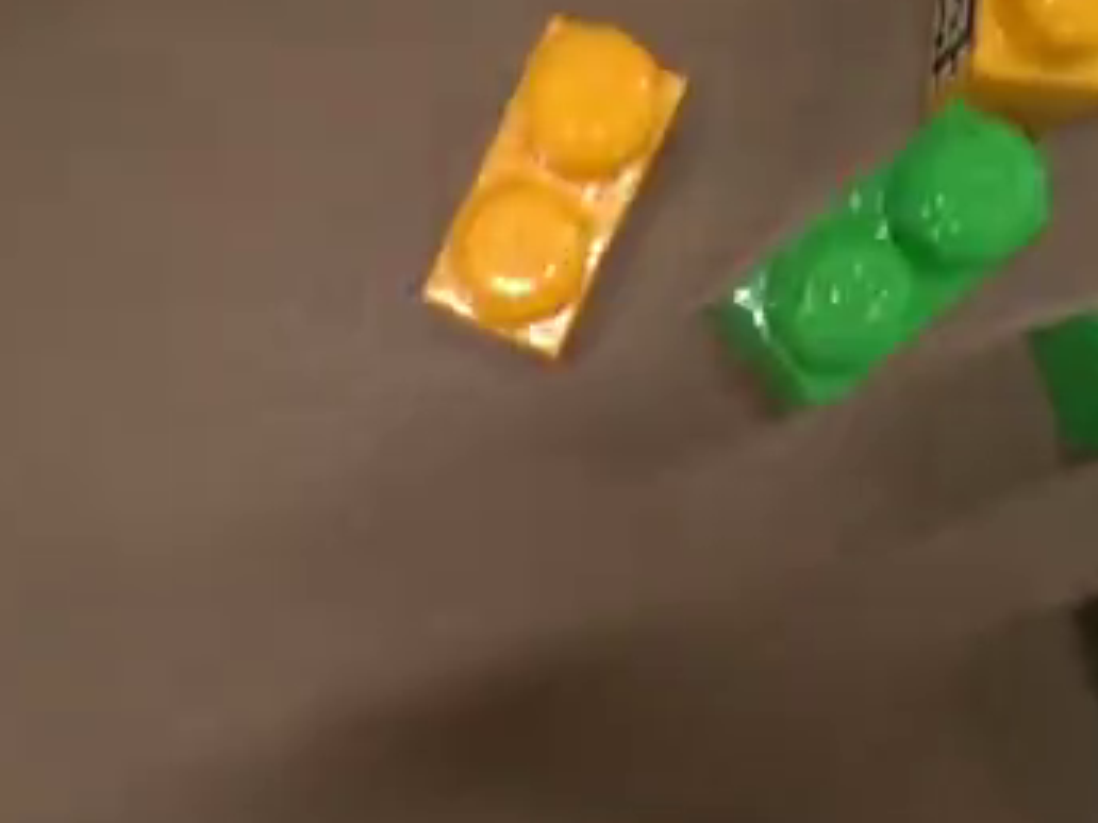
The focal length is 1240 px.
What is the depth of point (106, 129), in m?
0.287
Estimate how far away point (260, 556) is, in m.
0.294
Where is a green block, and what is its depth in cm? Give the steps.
Location: (924, 228)
Opposite edges: (844, 199), (940, 314)
Apparent size = √((940 − 844)² + (314 − 199)²) = 150 px
True size ≈ 3.0 cm
Depth = focal length × true size / apparent size = 1240 × 3.0 / 150 = 24.8 cm
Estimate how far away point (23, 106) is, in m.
0.287
